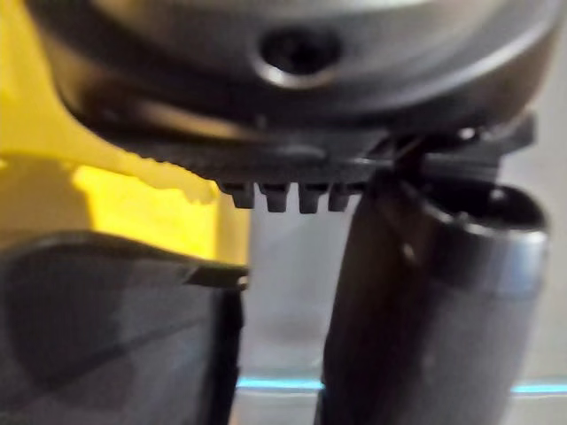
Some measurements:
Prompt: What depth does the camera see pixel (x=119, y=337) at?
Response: 9.0 cm

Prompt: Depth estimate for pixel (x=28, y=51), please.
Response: 9.4 cm

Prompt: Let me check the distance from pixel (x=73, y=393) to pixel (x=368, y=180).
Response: 10.3 cm

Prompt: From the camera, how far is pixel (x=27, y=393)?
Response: 6.5 cm

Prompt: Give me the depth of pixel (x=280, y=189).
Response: 10.0 cm

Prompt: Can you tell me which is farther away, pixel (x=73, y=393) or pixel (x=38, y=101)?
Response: pixel (x=38, y=101)

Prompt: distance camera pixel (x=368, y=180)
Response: 6.9 cm

